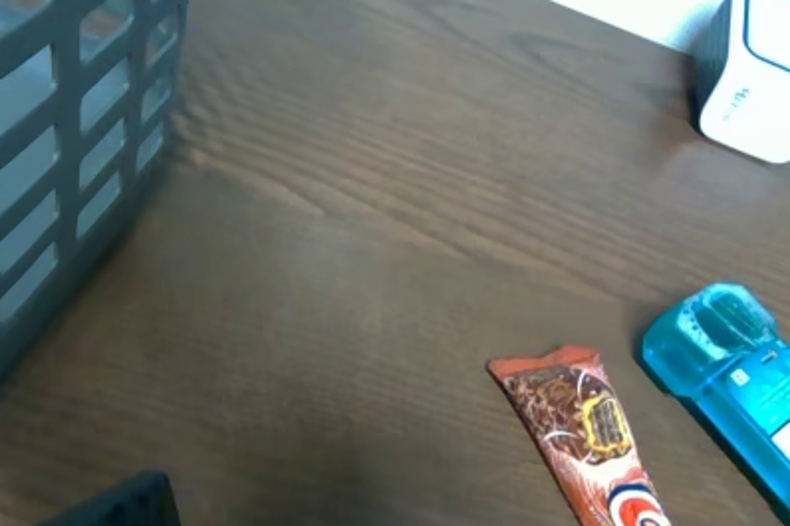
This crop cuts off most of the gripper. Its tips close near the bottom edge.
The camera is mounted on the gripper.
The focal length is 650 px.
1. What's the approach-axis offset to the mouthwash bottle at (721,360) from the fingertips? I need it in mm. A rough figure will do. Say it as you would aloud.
One hundred seventy-five millimetres.
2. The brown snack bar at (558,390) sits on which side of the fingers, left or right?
Right.
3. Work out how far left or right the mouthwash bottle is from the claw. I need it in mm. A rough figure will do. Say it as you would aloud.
Right: one hundred nine millimetres.
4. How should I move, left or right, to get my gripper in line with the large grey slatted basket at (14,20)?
Left.
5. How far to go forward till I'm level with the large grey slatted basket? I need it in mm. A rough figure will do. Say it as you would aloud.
Sixty-nine millimetres.
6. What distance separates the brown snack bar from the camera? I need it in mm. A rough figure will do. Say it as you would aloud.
Two hundred sixty-six millimetres.
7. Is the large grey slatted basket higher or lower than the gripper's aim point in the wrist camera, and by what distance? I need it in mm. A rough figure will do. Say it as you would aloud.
Up: sixty-three millimetres.
